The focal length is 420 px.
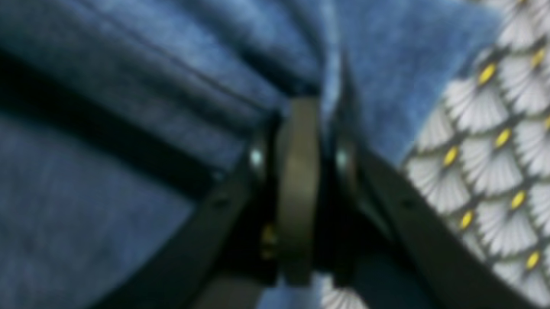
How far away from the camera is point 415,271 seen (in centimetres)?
6.4

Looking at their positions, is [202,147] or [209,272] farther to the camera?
[202,147]

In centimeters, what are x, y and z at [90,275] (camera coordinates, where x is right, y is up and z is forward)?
(-5.4, -3.6, 12.9)

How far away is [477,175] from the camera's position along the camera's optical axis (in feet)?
0.56

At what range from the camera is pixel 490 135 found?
0.17 meters

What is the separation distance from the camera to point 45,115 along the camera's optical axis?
13.1cm

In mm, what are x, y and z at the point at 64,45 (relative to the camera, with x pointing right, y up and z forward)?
(-58, 30, 125)

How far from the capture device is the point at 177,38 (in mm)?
126

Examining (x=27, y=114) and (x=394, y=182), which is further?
(x=27, y=114)

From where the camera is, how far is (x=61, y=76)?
0.13 meters

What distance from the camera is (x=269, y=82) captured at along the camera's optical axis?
5.04 inches

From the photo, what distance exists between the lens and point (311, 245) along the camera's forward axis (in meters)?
0.09

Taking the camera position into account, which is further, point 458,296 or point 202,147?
point 202,147

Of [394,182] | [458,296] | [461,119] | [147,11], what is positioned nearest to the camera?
[458,296]

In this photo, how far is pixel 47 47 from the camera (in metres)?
0.13

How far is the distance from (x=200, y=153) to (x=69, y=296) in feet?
0.18

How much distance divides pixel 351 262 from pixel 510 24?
0.460ft

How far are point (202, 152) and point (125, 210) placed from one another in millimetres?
29

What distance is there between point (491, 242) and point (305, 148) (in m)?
0.12

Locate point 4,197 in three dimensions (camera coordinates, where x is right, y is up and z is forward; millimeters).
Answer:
(-76, -12, 126)

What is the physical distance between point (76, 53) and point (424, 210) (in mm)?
105

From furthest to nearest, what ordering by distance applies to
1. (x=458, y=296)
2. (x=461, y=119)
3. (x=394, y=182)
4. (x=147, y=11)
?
1. (x=461, y=119)
2. (x=147, y=11)
3. (x=394, y=182)
4. (x=458, y=296)

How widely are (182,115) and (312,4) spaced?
51 mm
